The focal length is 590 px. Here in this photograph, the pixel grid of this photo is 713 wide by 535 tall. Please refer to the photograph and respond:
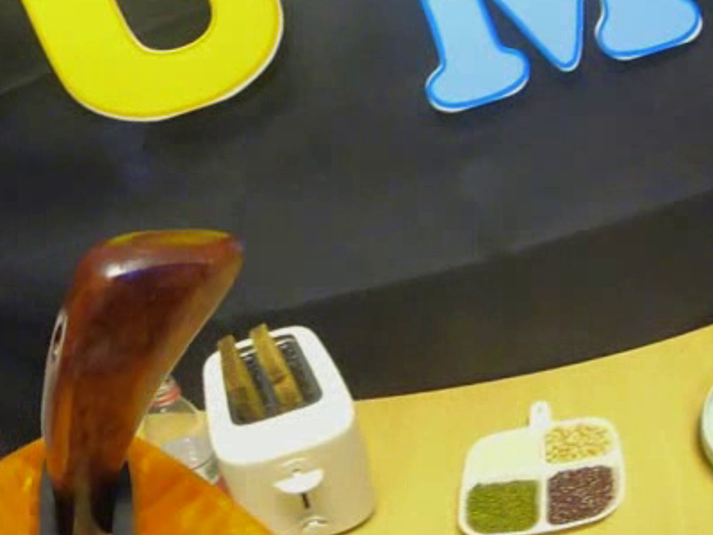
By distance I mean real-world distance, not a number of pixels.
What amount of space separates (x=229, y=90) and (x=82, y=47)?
186mm

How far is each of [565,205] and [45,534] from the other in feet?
1.988

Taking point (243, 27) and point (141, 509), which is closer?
point (141, 509)

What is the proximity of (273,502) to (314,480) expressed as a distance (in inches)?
2.01

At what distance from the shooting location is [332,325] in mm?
684

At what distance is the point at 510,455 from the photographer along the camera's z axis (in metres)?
0.553

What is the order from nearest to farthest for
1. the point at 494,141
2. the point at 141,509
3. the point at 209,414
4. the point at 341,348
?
the point at 141,509 → the point at 209,414 → the point at 494,141 → the point at 341,348

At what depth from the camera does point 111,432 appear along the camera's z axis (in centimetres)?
9.0

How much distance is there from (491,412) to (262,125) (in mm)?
447

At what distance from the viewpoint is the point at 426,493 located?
0.547 metres

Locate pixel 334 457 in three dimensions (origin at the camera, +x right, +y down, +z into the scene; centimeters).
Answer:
(-0.5, 17.6, 46.0)

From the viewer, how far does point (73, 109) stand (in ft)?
1.955

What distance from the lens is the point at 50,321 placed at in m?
0.709

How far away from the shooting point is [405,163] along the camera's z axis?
0.605 meters

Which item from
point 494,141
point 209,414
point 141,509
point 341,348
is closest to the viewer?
point 141,509

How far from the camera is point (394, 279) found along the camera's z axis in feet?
2.150

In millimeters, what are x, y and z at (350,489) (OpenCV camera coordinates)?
(14, 219, 485)

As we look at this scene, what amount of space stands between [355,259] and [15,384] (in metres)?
0.572

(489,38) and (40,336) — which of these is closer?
(489,38)

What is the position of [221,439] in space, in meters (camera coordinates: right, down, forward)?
(-0.102, 0.166, 0.463)

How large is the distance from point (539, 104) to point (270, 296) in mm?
392

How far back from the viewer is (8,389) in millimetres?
774
